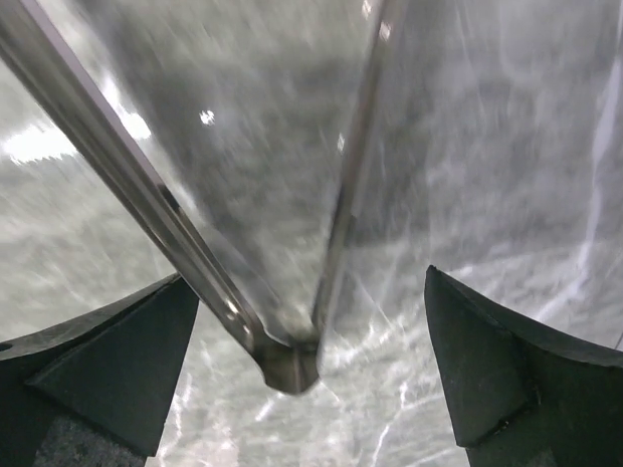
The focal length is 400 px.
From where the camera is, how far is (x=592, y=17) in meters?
0.097

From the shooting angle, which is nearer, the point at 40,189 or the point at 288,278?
the point at 40,189

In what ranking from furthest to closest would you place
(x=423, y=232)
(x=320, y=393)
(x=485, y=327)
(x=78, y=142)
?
1. (x=320, y=393)
2. (x=423, y=232)
3. (x=78, y=142)
4. (x=485, y=327)

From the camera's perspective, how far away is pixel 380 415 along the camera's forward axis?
0.750ft

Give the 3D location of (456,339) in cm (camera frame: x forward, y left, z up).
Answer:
(11.2, -4.2, -3.0)

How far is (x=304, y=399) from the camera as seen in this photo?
0.704 feet

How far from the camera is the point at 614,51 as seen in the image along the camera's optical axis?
0.102m

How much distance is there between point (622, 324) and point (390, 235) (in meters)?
0.130

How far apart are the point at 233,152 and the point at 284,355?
10.6 cm

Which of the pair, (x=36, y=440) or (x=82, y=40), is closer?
(x=36, y=440)

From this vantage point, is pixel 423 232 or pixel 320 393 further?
pixel 320 393

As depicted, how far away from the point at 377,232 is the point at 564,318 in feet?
0.345

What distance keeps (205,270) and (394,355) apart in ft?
0.328

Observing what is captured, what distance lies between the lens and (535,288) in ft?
0.530

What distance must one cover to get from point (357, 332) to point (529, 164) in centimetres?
9.9

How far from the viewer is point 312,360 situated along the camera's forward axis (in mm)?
190

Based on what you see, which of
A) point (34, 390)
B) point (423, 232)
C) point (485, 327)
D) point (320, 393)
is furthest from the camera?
point (320, 393)

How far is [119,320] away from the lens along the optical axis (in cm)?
9.7

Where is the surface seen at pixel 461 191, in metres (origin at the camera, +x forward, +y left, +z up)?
(0.130, -0.050, 0.014)

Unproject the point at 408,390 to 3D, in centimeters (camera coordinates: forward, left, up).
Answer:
(21.1, -5.2, -8.4)

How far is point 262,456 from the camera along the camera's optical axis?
0.261 metres

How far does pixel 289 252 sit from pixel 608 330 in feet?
0.518

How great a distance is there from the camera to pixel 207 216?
13.5 cm
